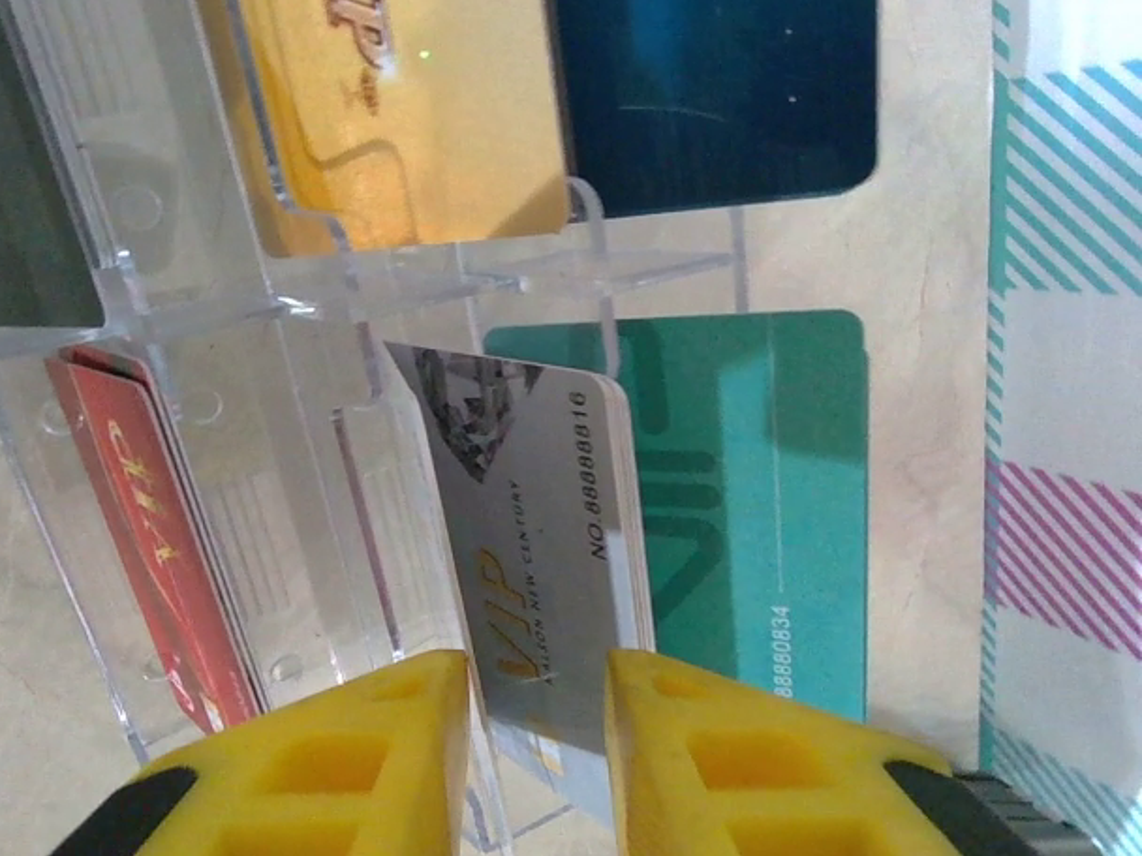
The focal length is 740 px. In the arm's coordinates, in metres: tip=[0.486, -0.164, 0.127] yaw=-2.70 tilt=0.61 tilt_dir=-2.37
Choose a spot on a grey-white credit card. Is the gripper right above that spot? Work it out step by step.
Grey-white credit card: at (532, 541)
Going straight down, the gripper lands at: (296, 467)
Gap right in the picture: about 0.008 m
Gap up in the picture: about 0.013 m (measured parallel to the ground, though from here the point appears below the landing spot)
Picture right, in the arm's axes = (cos(yaw), sin(yaw)) = (cos(-2.70), sin(-2.70)) = (-0.904, -0.427)
Picture up, in the arm's axes = (-sin(yaw), cos(yaw)) = (0.427, -0.904)
Move = gap right * picture right + gap up * picture up = 0.008 * (-0.904, -0.427) + 0.013 * (0.427, -0.904) = (-0.002, -0.015) m
New position = tip + move = (0.486, -0.164) + (-0.002, -0.015) = (0.484, -0.179) m
Length of the move = sqrt((-0.002)^2 + (-0.015)^2) = 0.015 m
Lined up (within 0.02 m)? 0.015 < 0.02, so yes
